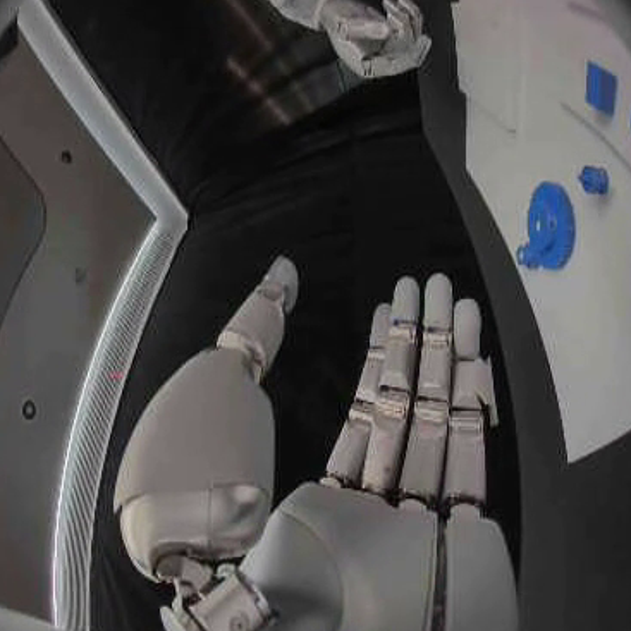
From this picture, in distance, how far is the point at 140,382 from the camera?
105.8 centimetres

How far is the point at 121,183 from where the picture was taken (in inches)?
45.75

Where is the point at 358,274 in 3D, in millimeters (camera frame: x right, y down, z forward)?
(142, -111, 769)

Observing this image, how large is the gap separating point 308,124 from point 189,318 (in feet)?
3.549

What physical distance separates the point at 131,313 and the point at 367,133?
163.7 centimetres

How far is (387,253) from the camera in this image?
762 millimetres

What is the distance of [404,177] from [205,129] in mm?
1241

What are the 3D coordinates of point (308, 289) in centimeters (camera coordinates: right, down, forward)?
(-2.5, -7.3, 82.3)

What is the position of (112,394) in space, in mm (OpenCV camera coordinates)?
(-1218, 340, 1042)

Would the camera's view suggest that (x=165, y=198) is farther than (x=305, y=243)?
Yes

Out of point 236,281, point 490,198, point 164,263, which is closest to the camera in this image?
point 490,198

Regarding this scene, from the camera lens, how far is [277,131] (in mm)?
1260

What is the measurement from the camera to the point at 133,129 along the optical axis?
1190mm

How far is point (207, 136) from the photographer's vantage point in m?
1.296

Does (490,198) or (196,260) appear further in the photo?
(196,260)

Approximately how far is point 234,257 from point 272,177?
1.658ft

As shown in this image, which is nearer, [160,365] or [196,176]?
[160,365]

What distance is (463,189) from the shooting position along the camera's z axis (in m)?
0.351

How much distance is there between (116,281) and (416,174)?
5.658 feet

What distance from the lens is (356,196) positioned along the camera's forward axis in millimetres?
950

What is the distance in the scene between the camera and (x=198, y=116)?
1188 millimetres

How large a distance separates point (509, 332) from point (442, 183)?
0.758 metres

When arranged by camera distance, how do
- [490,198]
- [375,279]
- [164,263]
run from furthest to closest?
[164,263]
[375,279]
[490,198]
